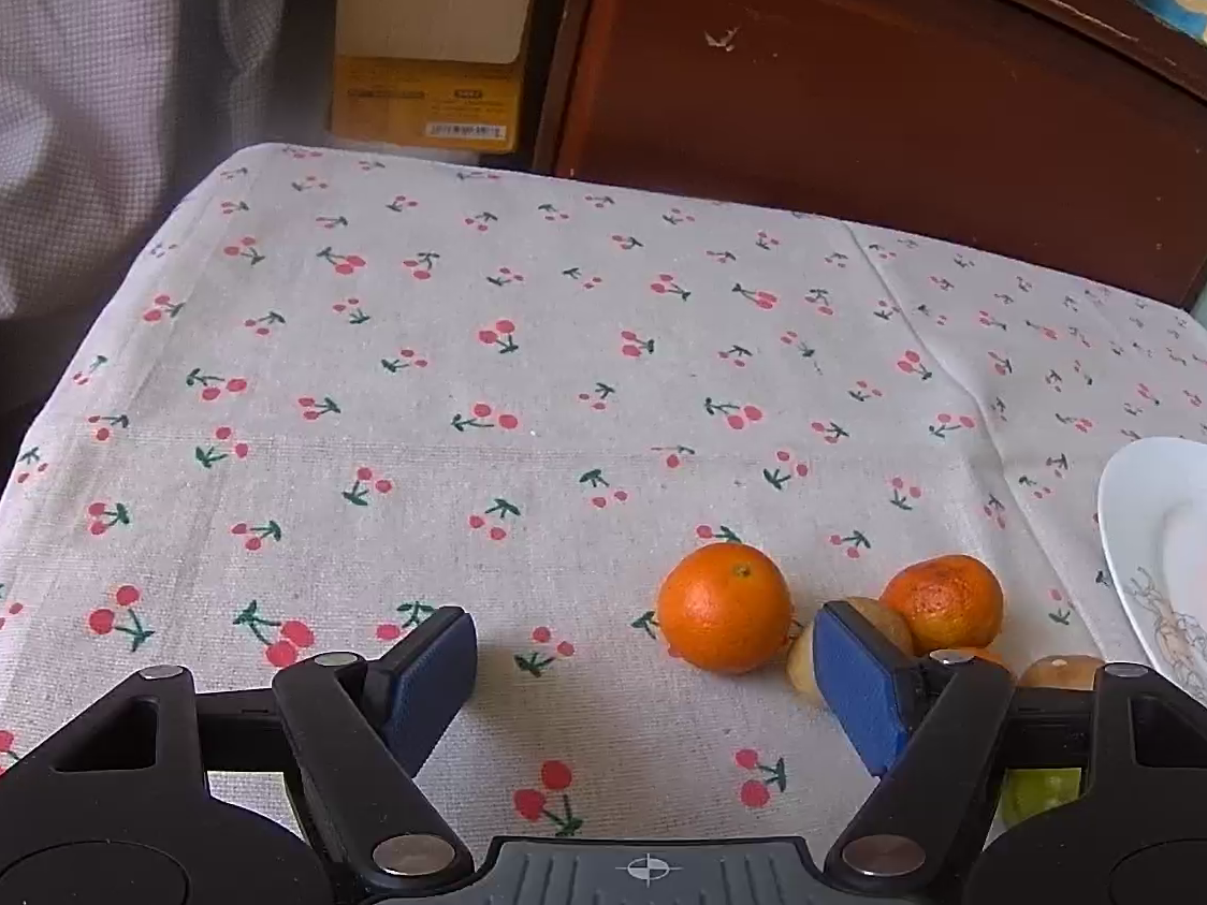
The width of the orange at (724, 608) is 3 centimetres.
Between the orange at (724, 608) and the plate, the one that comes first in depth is the orange.
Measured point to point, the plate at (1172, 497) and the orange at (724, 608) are 22 centimetres apart.
